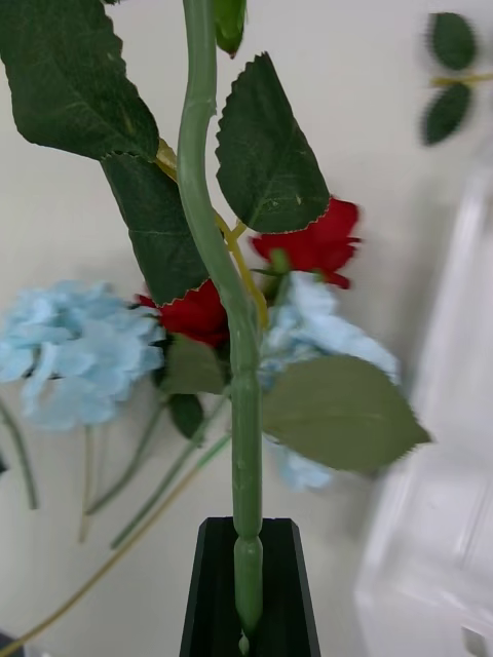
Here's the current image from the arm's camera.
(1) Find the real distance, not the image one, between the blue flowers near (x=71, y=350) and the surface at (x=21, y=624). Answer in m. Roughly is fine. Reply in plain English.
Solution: distance from the blue flowers near (x=71, y=350) to the surface at (x=21, y=624) is roughly 0.40 m
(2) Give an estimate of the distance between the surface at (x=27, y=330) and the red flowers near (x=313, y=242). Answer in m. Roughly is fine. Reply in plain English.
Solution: The surface at (x=27, y=330) and the red flowers near (x=313, y=242) sit about 0.25 m from each other.
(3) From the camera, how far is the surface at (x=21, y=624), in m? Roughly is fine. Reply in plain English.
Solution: The surface at (x=21, y=624) lies at roughly 0.49 m from the camera.
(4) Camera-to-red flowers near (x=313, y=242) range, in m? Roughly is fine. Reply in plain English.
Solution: The range from the camera to the red flowers near (x=313, y=242) is 0.27 m.
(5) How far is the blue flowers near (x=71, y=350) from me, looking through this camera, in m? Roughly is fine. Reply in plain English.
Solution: From where the picture was taken, the blue flowers near (x=71, y=350) are about 0.33 m away.
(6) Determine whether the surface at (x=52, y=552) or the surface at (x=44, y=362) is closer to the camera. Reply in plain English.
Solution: In this photo, of the surface at (x=52, y=552) and the surface at (x=44, y=362), the one closer to the camera is the surface at (x=44, y=362).
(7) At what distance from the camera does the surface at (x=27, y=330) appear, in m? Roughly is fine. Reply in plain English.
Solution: The surface at (x=27, y=330) lies at roughly 0.35 m from the camera.
